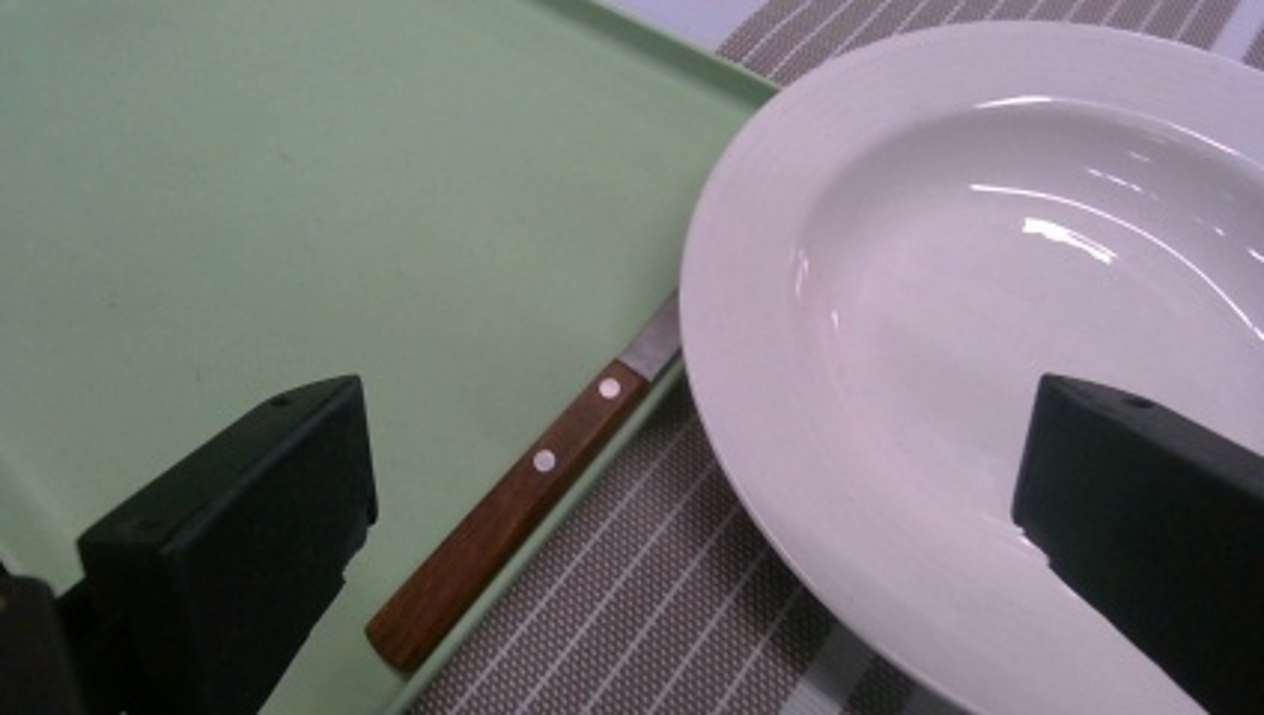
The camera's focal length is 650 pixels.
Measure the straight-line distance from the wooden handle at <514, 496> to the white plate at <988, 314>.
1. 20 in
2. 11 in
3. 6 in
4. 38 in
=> 3. 6 in
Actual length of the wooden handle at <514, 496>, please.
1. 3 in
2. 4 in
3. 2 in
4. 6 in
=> 2. 4 in
